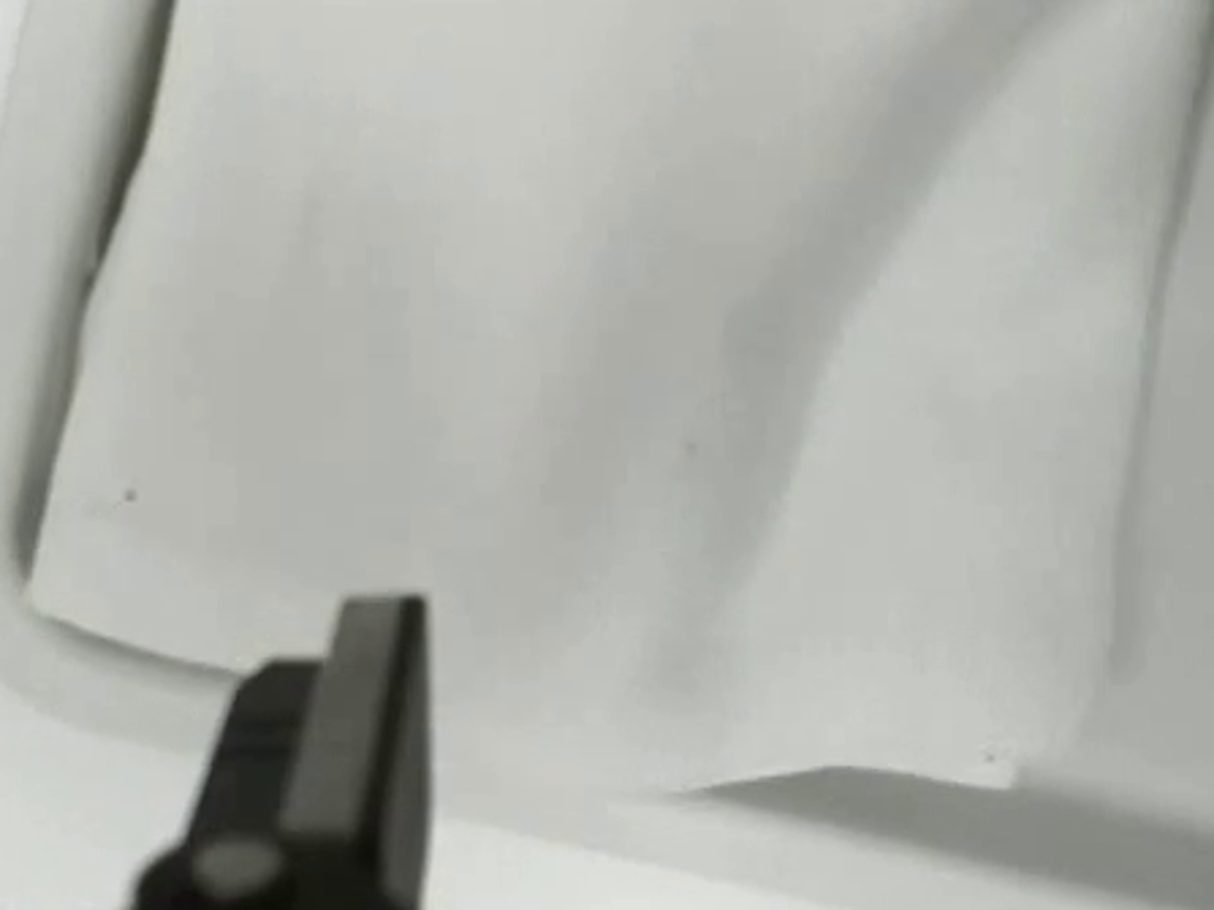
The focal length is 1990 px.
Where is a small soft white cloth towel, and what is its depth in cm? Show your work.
Location: (639, 253)
Edge pixels: (152, 111), (1143, 331)
Apparent span = √((1143 - 152)² + (331 - 111)²) = 1015 px
Real span ≈ 13.9 cm
Distance from the camera = focal length · real span / apparent span = 1990 · 13.9 / 1015 = 27.3 cm
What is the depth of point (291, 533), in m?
0.276
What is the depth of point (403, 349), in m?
0.268
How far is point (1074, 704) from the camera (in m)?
0.281
